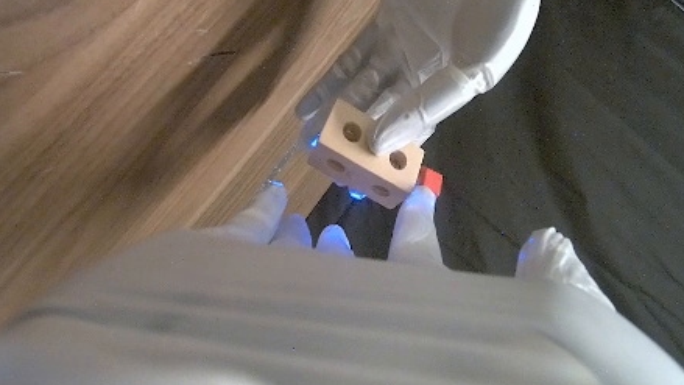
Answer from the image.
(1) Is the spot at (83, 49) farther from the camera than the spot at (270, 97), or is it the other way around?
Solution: the spot at (270, 97)
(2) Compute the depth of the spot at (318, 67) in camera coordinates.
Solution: 36.8 cm
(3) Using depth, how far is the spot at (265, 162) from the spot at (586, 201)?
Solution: 67.9 cm
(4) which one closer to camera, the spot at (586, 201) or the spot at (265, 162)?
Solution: the spot at (265, 162)
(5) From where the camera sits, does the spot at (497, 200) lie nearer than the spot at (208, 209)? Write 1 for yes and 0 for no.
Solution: 0
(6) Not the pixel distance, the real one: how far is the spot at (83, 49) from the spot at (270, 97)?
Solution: 16.3 cm
